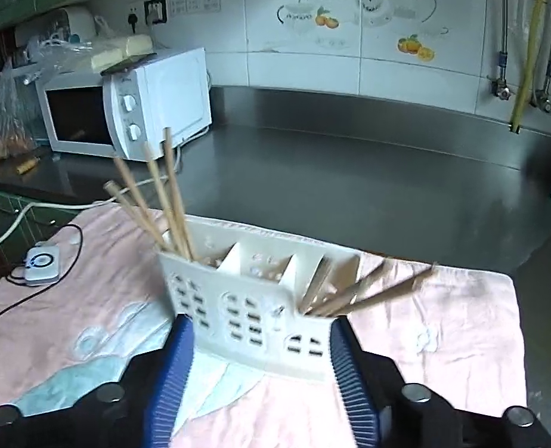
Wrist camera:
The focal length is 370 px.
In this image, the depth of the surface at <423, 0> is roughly 0.76m.
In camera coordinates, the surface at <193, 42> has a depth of 1.03m.
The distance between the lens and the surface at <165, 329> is 0.44m.
